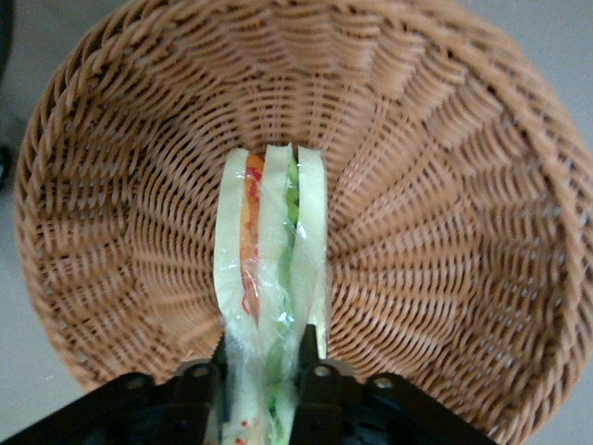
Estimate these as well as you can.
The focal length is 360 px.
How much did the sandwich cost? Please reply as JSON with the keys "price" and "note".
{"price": null, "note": "The photo doesn't show what the sandwich cost, so I can't tell."}
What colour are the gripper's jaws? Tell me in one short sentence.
The gripper's jaws are black.
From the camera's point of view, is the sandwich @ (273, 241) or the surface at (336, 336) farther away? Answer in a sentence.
Comparing the surface at (336, 336) with the sandwich @ (273, 241), the object at greater depth is the surface at (336, 336).
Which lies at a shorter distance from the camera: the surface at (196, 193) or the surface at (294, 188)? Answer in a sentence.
The surface at (196, 193) and the surface at (294, 188) differ in depth, and the closer of them is the surface at (294, 188).
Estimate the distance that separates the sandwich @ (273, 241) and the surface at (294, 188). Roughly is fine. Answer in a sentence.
distance from the sandwich @ (273, 241) to the surface at (294, 188) is roughly 3 cm
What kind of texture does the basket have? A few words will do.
Woven, wicker-like strands
